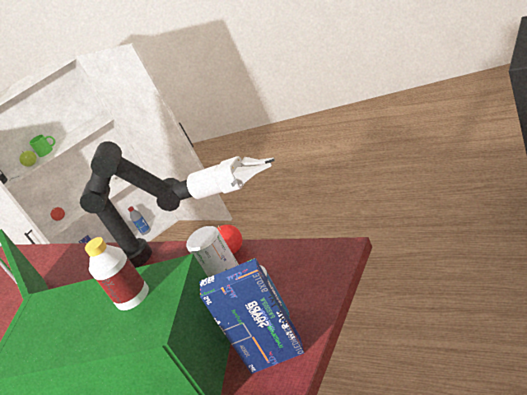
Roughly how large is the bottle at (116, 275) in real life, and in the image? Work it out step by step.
Real span ≈ 12.7 cm
Endpoints: (90, 240), (138, 303)
Apparent span = √((138 − 90)² + (303 − 240)²) = 79 px
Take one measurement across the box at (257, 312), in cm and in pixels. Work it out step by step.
Real span ≈ 9.8 cm
Endpoints: (224, 332), (279, 301)
Apparent span = √((279 − 224)² + (332 − 301)²) = 63 px
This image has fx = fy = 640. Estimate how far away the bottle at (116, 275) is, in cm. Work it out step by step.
Distance from the camera = focal length × real span ÷ apparent span = 640 × 12.7 ÷ 79 = 102.9 cm
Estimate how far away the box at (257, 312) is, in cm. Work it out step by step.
Distance from the camera = focal length × real span ÷ apparent span = 640 × 9.8 ÷ 63 = 99.6 cm
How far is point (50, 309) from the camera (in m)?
1.104
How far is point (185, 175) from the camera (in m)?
2.967
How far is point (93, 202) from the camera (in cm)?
131.3
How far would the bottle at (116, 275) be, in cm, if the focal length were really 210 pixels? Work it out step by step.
Distance from the camera = focal length × real span ÷ apparent span = 210 × 12.7 ÷ 79 = 33.8 cm
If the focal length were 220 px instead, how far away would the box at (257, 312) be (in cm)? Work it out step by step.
Distance from the camera = focal length × real span ÷ apparent span = 220 × 9.8 ÷ 63 = 34.2 cm
